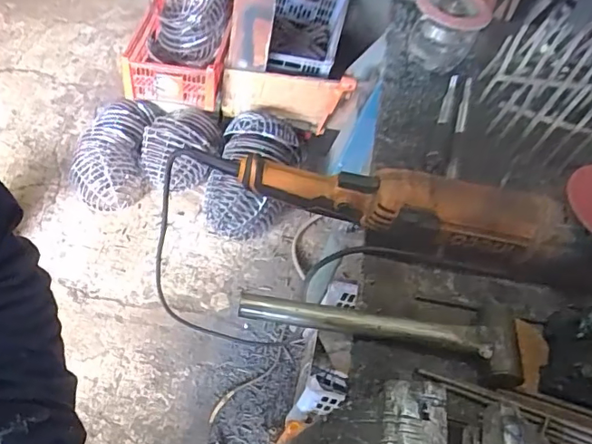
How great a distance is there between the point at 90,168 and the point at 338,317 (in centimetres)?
136.6

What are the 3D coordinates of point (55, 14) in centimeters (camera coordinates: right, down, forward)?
(-105.1, -90.0, 220.8)

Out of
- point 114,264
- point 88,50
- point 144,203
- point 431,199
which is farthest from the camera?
point 88,50

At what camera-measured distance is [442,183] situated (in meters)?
0.533

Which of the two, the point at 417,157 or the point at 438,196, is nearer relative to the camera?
the point at 438,196

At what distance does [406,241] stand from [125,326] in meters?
1.059

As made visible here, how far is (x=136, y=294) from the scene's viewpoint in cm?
145.5

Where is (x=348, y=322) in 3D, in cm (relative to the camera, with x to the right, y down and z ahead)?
(4.4, 9.1, 46.6)

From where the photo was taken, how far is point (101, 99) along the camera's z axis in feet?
6.662

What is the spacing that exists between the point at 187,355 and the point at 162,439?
0.243 meters

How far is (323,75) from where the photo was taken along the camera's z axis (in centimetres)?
185.0

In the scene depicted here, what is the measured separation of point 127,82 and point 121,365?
0.945 metres

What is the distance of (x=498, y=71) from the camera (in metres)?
0.708

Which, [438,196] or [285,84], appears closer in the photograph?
[438,196]

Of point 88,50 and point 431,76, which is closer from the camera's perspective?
point 431,76

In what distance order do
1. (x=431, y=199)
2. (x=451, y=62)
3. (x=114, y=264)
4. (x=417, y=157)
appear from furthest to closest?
(x=114, y=264) → (x=451, y=62) → (x=417, y=157) → (x=431, y=199)

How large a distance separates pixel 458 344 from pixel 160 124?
4.639 feet

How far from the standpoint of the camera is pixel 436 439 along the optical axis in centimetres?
21.2

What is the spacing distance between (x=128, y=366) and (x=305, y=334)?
489 millimetres

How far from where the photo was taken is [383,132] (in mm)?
659

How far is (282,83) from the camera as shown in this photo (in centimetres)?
179.2

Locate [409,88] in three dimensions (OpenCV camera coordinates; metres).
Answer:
(0.134, -0.163, 0.722)

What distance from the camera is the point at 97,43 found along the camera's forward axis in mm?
2107
